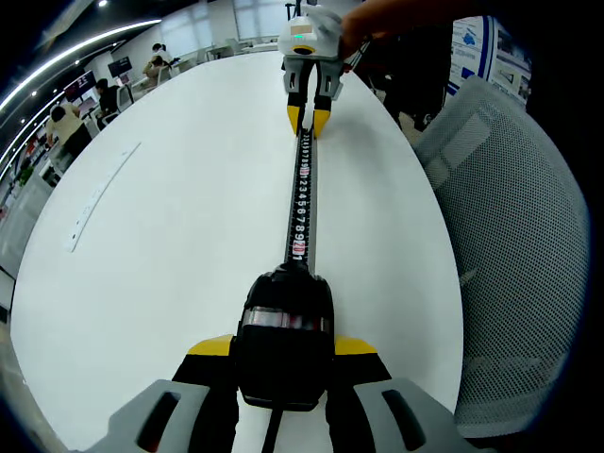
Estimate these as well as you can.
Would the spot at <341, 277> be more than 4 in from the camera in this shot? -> yes
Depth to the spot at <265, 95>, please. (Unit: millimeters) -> about 405 mm
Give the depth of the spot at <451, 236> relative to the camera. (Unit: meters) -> about 0.206 m
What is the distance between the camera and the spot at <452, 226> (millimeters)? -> about 207 mm
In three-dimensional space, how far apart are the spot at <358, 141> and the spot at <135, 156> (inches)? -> about 18.7 in
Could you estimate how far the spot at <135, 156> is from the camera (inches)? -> about 13.0 in
